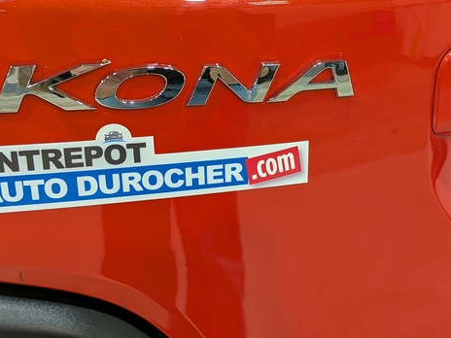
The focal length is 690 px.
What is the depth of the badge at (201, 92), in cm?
34.9
